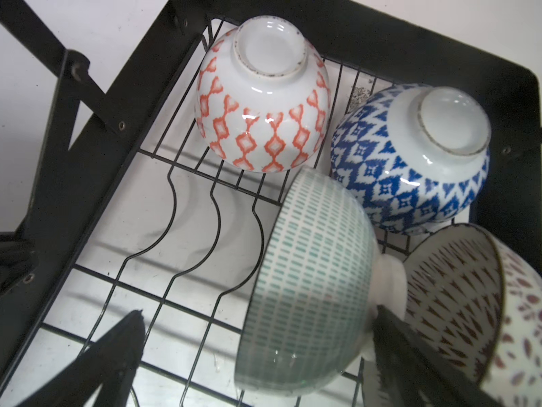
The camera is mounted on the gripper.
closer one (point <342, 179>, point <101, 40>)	point <342, 179>
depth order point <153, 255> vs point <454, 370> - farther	point <153, 255>
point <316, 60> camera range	16.5cm
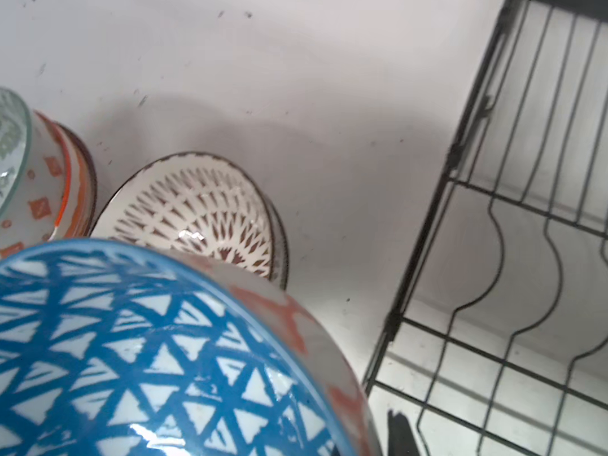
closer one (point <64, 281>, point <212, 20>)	point <64, 281>
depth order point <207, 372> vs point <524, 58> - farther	point <524, 58>
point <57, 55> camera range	36.6cm
